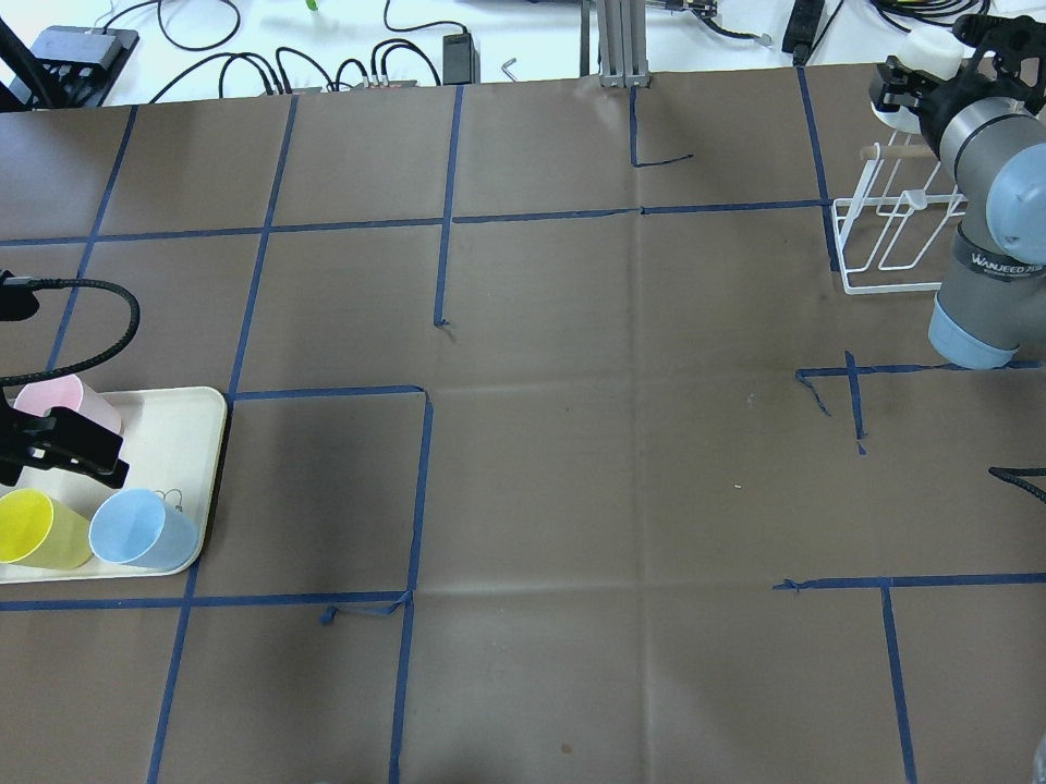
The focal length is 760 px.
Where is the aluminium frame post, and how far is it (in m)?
(621, 24), 0.975 m
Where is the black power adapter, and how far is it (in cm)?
(461, 63), 119.3 cm
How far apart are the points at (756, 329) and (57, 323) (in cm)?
88.2
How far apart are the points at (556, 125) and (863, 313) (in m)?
0.487
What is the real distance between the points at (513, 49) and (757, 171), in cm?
49.3
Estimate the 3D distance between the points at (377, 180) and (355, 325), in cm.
22.7
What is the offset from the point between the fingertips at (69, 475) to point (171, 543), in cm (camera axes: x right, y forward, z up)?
-1.3, 16.2, -8.8
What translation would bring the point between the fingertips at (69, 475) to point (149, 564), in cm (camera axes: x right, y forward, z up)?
-4.6, 18.0, -11.3
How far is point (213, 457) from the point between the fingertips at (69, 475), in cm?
25.5
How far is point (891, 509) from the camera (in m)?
0.806
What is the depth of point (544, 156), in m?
1.031
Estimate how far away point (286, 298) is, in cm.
95.5
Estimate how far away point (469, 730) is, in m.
0.741
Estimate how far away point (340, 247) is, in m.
0.988
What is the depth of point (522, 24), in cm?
123.9
